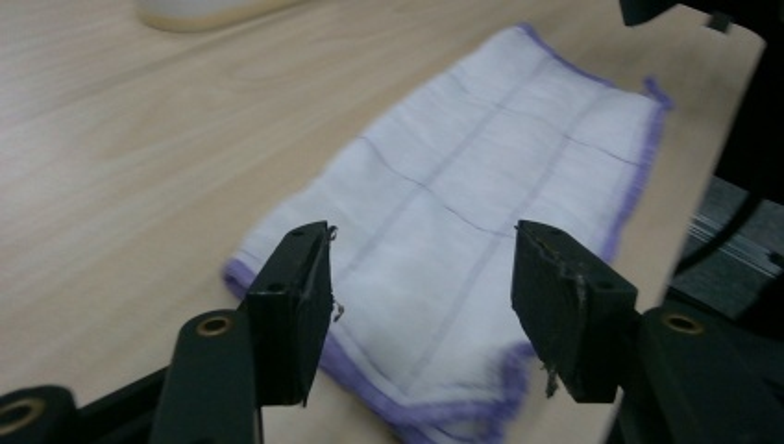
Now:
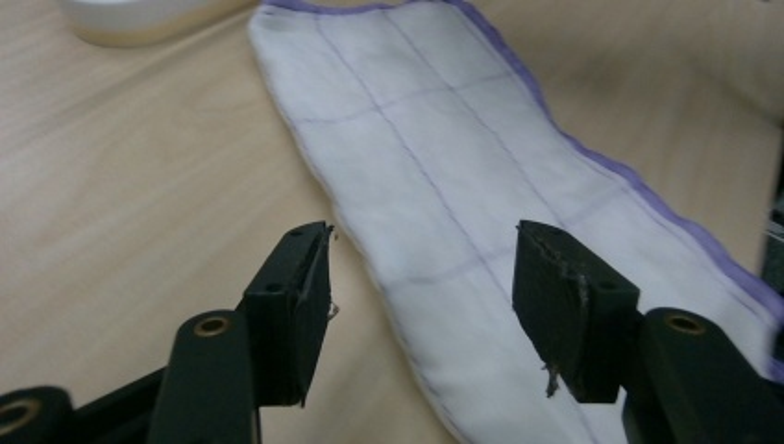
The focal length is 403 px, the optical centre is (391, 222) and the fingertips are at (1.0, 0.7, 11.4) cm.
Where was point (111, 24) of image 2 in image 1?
[171, 11]
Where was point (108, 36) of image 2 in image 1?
[167, 20]
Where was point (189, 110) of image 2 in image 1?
[227, 77]
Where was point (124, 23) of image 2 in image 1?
[182, 11]
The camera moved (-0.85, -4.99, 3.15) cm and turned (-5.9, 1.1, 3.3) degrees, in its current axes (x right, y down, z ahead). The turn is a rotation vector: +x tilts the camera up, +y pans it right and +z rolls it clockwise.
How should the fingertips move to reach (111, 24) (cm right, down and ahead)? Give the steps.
In image 1: (171, 11)
Lens distortion: small
Without the rotation = (171, 11) rotated by (5.9, -1.1, -3.3) degrees = (133, -33)
Disparity in y = -33 - 24 = -57 px
Pixels from centre = -33 - 222 = -255 px
Depth = (focal length * move down - pixels from centre * move ahead) / disparity = (403 * (-4.99) - (-255) * 3.15) / (-57) = (-2010.97 - (-803.25)) / (-57) = -1207.72 / (-57) = 21.2 cm
Right of the camera ≈ -14.9 cm
Down from the camera ≈ -10.5 cm
Offset = (right, down, depth) - fingertips = (-14.9, -10.5, 21.2) - (1.0, 0.7, 11.4) = (-15.9, -11.2, 9.8) cm
If I closed now, would that point be between the fingertips? no
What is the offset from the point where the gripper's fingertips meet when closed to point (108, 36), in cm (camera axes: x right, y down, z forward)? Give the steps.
In image 1: (167, 20)
Lens distortion: small
Without the rotation = (167, 20) rotated by (5.9, -1.1, -3.3) degrees = (130, -23)
Disparity in y = -23 - 36 = -59 px
Pixels from centre = -23 - 222 = -245 px
Depth = (focal length * move down - pixels from centre * move ahead) / disparity = (403 * (-4.99) - (-245) * 3.15) / (-59) = (-2010.97 - (-771.75)) / (-59) = -1239.22 / (-59) = 21.0 cm
Right of the camera ≈ -15.0 cm
Down from the camera ≈ -9.8 cm
Offset = (right, down, depth) - fingertips = (-15.0, -9.8, 21.0) - (1.0, 0.7, 11.4) = (-16.0, -10.5, 9.6) cm
If I closed now, would that point be between the fingertips? no
